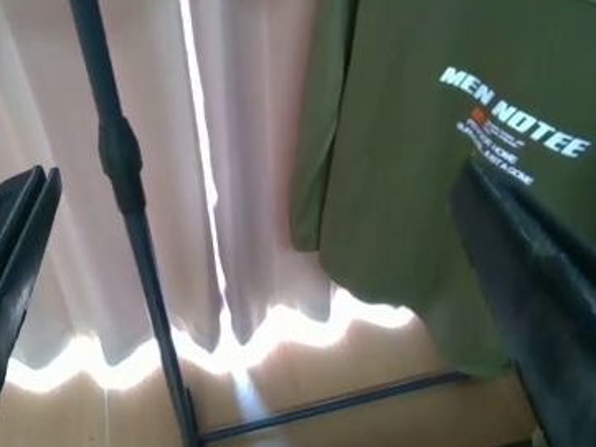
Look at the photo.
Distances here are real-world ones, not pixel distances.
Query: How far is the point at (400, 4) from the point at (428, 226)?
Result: ~246 mm.
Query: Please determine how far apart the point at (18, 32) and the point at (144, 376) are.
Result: ~788 mm.
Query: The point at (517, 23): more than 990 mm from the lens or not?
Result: No.
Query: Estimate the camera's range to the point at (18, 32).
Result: ~552 mm.
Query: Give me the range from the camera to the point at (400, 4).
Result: ~460 mm.
